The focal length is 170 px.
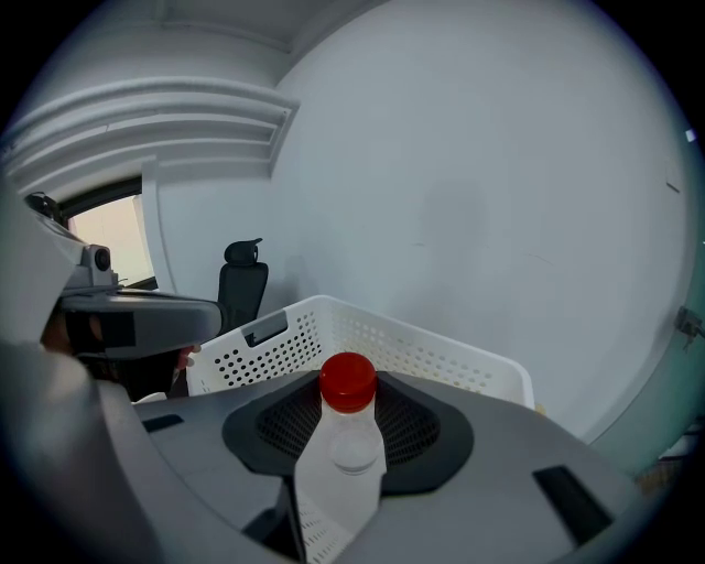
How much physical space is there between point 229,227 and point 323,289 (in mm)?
934

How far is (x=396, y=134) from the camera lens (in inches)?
20.98

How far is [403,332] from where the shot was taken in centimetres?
23.2

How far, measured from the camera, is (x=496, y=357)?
15.4 centimetres

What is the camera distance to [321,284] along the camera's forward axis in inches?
45.09

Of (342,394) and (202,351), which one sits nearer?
(342,394)

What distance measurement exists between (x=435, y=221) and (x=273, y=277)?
1.435m

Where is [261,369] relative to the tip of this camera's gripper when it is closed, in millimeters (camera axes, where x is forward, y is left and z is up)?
(148, 149, -91)

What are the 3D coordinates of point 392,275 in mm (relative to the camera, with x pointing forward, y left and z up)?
(757, -194, 52)

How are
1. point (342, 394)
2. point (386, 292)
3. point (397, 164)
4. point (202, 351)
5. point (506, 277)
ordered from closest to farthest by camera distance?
point (342, 394) → point (202, 351) → point (506, 277) → point (397, 164) → point (386, 292)

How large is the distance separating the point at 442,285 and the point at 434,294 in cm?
5.1

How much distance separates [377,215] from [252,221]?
113.1cm

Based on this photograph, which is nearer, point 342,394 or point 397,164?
point 342,394

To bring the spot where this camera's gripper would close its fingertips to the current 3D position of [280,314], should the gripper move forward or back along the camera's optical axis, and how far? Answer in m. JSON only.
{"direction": "forward", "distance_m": 0.165}

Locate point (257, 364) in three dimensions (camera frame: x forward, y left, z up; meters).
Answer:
(0.248, 0.159, -0.131)

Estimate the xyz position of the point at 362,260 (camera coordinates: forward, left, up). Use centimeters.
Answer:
(84.7, -6.2, 13.7)

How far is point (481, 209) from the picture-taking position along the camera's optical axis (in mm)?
446

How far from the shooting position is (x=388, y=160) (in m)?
0.595

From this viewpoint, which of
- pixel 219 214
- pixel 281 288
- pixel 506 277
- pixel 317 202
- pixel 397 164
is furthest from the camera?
pixel 281 288

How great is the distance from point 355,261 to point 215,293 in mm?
1208

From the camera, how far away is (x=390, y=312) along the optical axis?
0.824 metres

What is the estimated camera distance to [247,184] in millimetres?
1128

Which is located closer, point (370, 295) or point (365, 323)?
point (365, 323)

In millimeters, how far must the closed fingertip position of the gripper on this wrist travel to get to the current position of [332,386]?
20

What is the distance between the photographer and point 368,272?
0.845 metres

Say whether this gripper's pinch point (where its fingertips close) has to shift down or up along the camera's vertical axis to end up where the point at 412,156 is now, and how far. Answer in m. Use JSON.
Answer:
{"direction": "up", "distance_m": 0.560}

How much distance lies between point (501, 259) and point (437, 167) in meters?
0.394
